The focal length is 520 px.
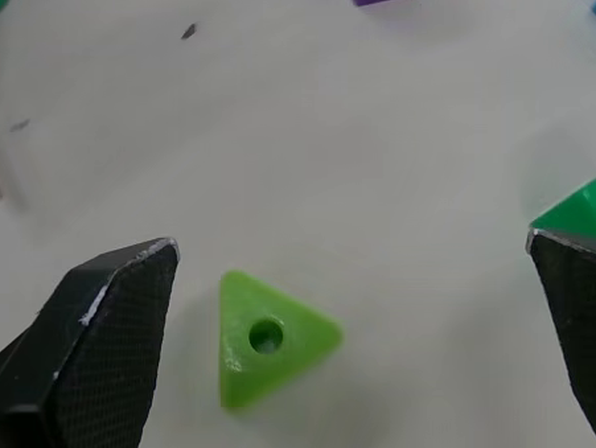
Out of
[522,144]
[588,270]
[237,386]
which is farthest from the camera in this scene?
[522,144]

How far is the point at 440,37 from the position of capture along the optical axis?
7.39 inches

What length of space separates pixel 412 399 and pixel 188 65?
0.408 feet

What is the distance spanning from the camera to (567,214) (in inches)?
5.82

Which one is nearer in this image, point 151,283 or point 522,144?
point 151,283

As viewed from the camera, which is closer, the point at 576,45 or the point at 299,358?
the point at 299,358

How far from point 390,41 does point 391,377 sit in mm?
117

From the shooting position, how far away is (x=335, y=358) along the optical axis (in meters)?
0.14

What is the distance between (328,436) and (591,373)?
67 mm

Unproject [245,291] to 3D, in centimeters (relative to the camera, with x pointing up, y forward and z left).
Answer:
(-1.8, 13.6, 1.4)

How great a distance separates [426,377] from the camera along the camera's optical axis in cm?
13.1

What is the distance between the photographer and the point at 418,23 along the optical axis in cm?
18.9

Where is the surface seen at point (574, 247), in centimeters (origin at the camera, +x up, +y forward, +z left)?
(-0.4, 8.5, -4.6)

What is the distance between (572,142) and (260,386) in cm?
13.4

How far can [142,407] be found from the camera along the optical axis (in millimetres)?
83

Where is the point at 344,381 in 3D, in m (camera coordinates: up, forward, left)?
(-0.041, 0.135, -0.012)

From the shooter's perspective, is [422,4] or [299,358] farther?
[422,4]

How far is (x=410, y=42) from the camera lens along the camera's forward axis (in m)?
0.19

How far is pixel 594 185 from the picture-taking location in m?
0.14

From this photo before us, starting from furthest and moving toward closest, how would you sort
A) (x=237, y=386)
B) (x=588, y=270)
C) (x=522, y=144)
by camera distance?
(x=522, y=144)
(x=237, y=386)
(x=588, y=270)

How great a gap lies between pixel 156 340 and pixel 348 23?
5.49 inches

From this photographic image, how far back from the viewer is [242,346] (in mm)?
128

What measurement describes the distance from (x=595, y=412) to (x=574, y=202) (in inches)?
3.08
